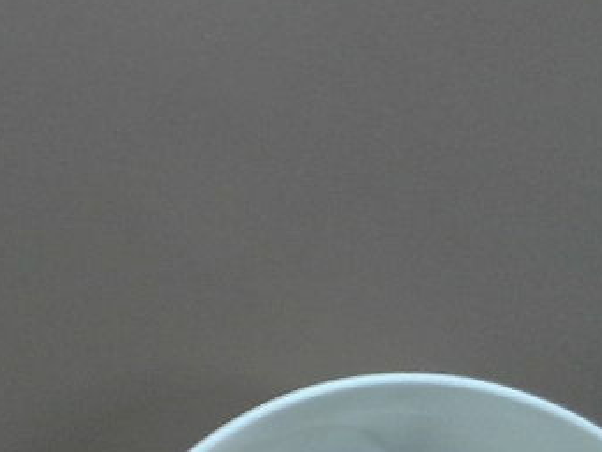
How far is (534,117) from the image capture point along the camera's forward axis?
202 mm

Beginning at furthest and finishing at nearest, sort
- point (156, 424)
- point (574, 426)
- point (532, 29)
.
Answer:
point (532, 29) → point (156, 424) → point (574, 426)

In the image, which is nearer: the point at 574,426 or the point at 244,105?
the point at 574,426

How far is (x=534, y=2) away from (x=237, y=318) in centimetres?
10.5

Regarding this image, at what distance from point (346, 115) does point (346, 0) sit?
0.029m

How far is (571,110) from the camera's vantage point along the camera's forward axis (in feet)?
0.665

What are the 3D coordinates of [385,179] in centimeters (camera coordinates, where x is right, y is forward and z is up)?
(2.0, 19.6, 1.1)

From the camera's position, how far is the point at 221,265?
19.0 cm

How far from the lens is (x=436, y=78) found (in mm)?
201

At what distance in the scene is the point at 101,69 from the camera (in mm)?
194

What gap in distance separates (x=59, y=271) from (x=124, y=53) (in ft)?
0.179

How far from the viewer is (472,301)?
0.194m

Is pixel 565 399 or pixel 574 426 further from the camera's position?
pixel 565 399

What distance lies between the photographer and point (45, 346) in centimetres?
18.4

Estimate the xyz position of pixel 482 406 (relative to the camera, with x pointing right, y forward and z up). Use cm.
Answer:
(3.4, 15.6, -3.4)

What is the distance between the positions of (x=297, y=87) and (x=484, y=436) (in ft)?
0.293

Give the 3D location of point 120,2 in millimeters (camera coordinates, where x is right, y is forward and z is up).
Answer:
(-44, 197, 54)

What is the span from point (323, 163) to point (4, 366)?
0.088 meters

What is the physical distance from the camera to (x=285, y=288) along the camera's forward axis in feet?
0.625

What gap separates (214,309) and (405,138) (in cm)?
6.1

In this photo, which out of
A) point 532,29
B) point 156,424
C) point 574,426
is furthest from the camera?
point 532,29

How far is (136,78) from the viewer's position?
7.66 inches
